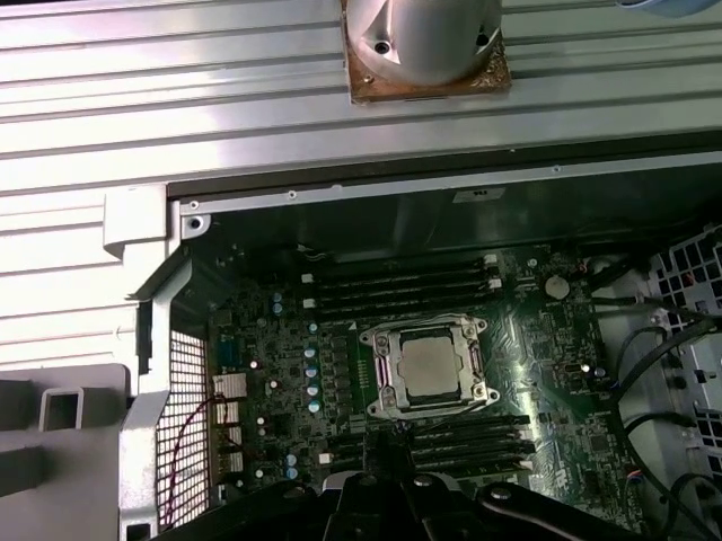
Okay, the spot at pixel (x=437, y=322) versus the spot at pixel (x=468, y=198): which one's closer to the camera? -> the spot at pixel (x=468, y=198)
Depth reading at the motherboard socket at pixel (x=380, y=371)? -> 0.351 m
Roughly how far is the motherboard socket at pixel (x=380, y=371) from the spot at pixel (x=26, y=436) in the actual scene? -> 0.285 m
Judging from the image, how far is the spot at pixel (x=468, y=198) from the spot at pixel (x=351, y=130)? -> 0.204 m
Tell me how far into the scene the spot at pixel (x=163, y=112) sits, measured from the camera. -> 0.428 m
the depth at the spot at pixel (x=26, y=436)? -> 0.350 m
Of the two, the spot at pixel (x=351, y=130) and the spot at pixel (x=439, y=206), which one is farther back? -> the spot at pixel (x=351, y=130)
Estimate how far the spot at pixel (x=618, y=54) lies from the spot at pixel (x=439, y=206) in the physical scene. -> 0.332 m
